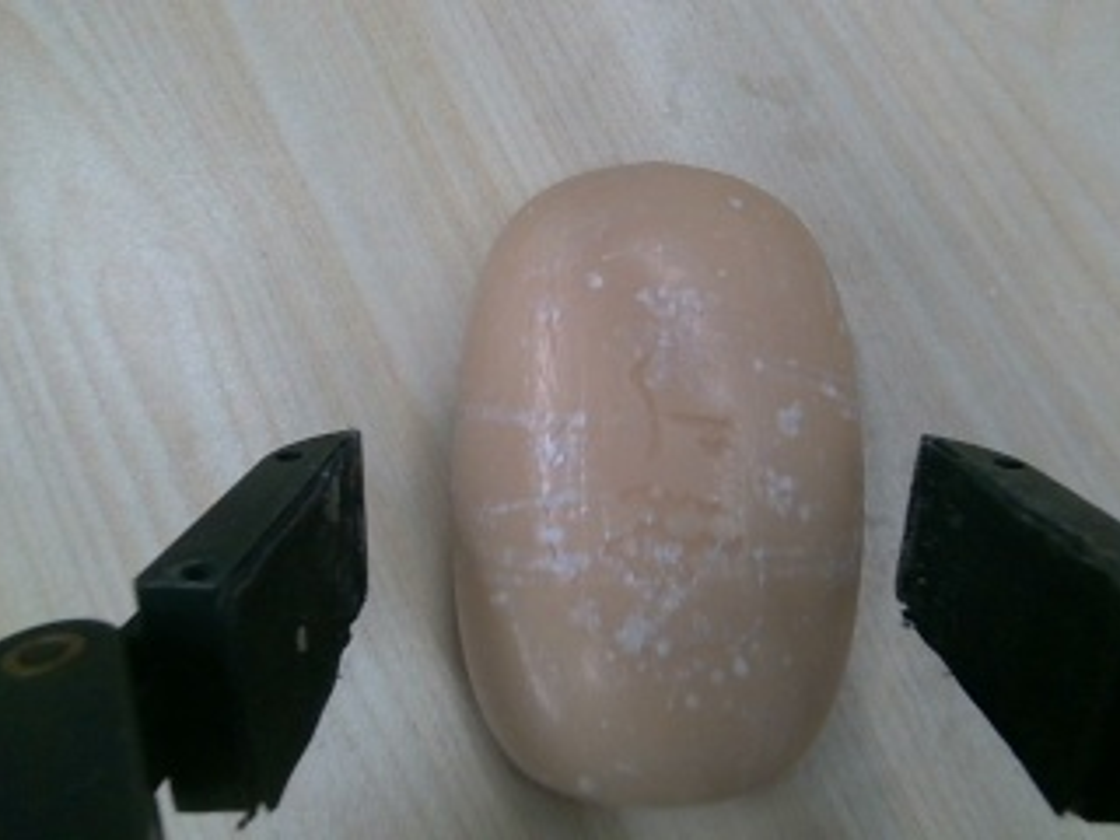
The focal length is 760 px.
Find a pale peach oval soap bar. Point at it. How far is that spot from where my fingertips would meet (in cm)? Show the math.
Where the fingertips would meet: pixel (618, 463), depth ≈ 11.2 cm
Pale peach oval soap bar: pixel (659, 460), depth ≈ 10.1 cm
Forward = object depth - fingertip depth = 10.1 - 11.2 = -1.1 cm
Right of the fingertips ≈ 0.5 cm
Down from the fingertips ≈ -0.1 cm
Straight-line distance = sqrt(forward^2 + right^2 + down^2) = sqrt((-1.1)^2 + 0.5^2 + (-0.1)^2) = 1.2 cm
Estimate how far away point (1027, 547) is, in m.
0.07
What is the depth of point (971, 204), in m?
0.13
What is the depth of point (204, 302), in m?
0.13
